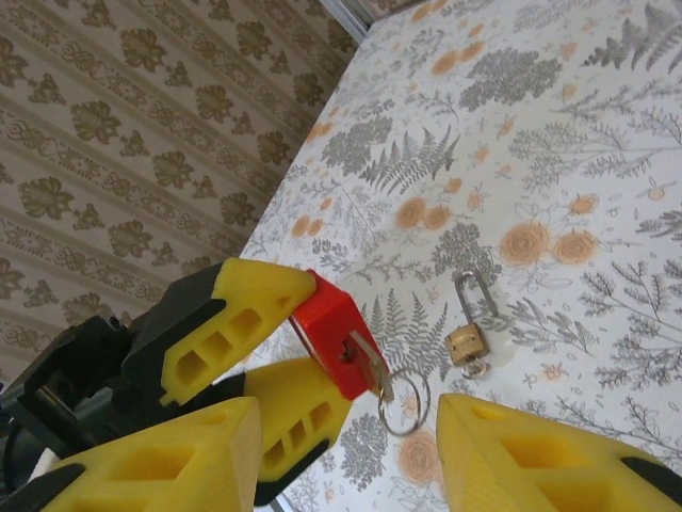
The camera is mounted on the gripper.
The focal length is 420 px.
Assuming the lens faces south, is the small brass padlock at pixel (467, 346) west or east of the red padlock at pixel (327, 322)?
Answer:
west
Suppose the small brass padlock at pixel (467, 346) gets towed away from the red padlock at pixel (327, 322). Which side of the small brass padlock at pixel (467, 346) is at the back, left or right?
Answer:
left
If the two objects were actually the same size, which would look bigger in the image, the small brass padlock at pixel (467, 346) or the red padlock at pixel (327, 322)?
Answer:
the red padlock
